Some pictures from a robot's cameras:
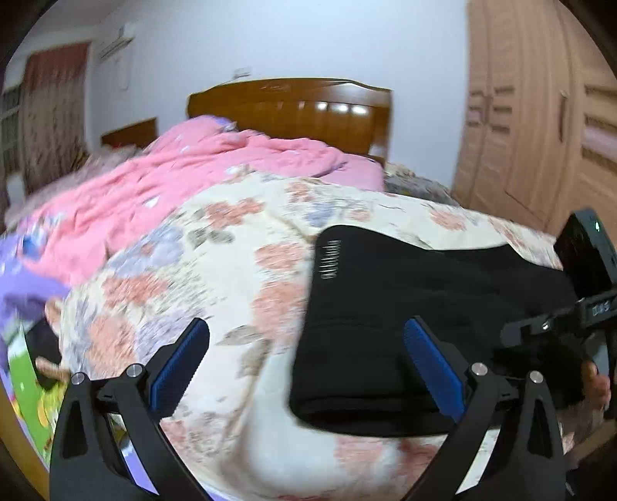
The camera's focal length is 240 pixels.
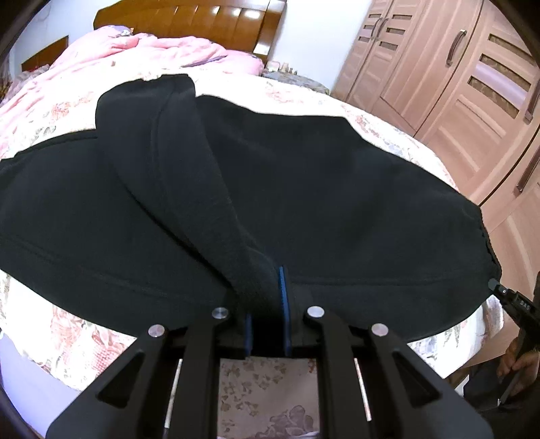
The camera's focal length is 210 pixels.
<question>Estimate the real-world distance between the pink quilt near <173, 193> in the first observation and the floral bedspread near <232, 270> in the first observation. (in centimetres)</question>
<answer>The estimated distance from the floral bedspread near <232, 270> in the first observation to the pink quilt near <173, 193> in the first observation is 49 cm.</answer>
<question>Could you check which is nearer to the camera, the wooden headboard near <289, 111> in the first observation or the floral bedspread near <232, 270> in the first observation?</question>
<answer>From the camera's viewpoint, the closer of the wooden headboard near <289, 111> in the first observation and the floral bedspread near <232, 270> in the first observation is the floral bedspread.</answer>
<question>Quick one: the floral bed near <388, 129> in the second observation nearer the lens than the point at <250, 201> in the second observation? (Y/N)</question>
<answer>N</answer>
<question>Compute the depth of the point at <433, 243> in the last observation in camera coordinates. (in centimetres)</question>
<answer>The depth at the point at <433, 243> in the last observation is 19 cm.</answer>
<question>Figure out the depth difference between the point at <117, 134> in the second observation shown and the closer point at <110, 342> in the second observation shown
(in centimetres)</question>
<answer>Measured from the camera, the point at <117, 134> in the second observation shown sits behind the point at <110, 342> in the second observation shown by 8 cm.</answer>
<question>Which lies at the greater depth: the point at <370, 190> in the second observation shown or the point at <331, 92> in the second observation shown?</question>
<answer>Between the point at <370, 190> in the second observation shown and the point at <331, 92> in the second observation shown, the more distant from the lens is the point at <331, 92> in the second observation shown.</answer>
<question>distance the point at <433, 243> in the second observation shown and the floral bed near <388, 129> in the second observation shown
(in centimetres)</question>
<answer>The vector from the point at <433, 243> in the second observation shown to the floral bed near <388, 129> in the second observation shown has a length of 39 cm.</answer>
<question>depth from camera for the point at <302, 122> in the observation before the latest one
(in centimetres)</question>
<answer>The depth at the point at <302, 122> in the observation before the latest one is 158 cm.</answer>
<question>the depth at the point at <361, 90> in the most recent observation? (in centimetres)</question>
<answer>The camera is separated from the point at <361, 90> in the most recent observation by 103 cm.</answer>
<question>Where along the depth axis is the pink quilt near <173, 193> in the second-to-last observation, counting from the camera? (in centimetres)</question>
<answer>Relative to the camera, the pink quilt near <173, 193> in the second-to-last observation sits at a depth of 62 cm.</answer>
